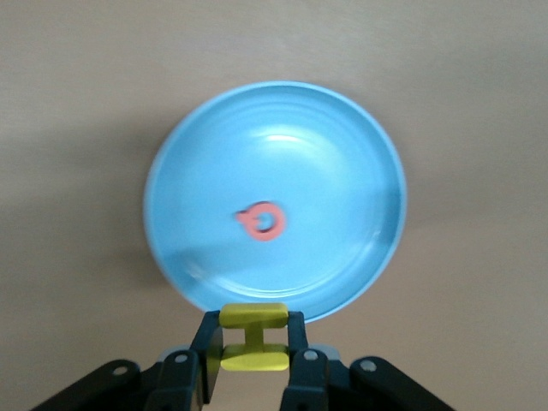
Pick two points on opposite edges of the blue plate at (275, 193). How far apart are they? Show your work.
Actual span ≈ 19.7 cm
Edge pixels: (146, 185), (404, 211)
Span in the image = √((404 - 146)² + (211 - 185)²) = 259 px
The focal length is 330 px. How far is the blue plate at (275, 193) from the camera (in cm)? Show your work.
Depth = focal length × actual span / span in the image = 330 × 19.7 / 259 = 25.1 cm
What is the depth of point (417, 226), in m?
0.296
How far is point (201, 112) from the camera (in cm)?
22.5
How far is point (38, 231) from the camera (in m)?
0.259
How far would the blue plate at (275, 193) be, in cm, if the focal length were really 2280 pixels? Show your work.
Depth = focal length × actual span / span in the image = 2280 × 19.7 / 259 = 173.4 cm
